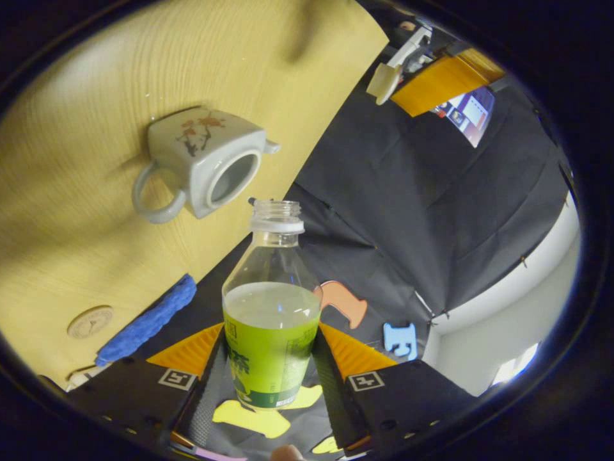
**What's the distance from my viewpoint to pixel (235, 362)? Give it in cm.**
10.1

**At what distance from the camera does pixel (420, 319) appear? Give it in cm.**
113.1

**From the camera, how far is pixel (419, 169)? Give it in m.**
0.913

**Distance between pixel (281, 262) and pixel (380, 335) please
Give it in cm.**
100.4

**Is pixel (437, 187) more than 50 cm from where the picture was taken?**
Yes

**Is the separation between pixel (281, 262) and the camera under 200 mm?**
Yes

